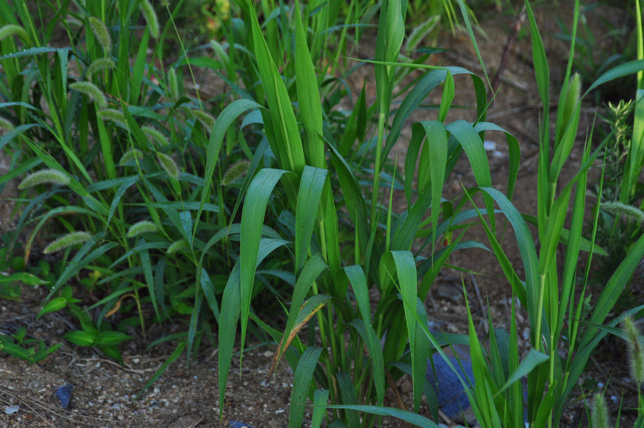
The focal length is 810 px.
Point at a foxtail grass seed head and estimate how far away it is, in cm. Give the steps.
Pixel: (572, 97)
Endpoints: (564, 126), (577, 73)
Apparent size = √((577 - 564)² + (126 - 73)²) = 55 px
Physical size ≈ 4.8 cm
Depth = focal length · physical size / apparent size = 810 · 4.8 / 55 = 70.7 cm
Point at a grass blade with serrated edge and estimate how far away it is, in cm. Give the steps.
Pixel: (253, 236)
Endpoints: (240, 361), (264, 168)
Apparent size = √((264 - 240)² + (361 - 168)²) = 194 px
Physical size ≈ 17.7 cm
Depth = focal length · physical size / apparent size = 810 · 17.7 / 194 = 73.9 cm
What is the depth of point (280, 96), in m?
0.778
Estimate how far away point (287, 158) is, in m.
0.800
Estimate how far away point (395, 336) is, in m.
0.886
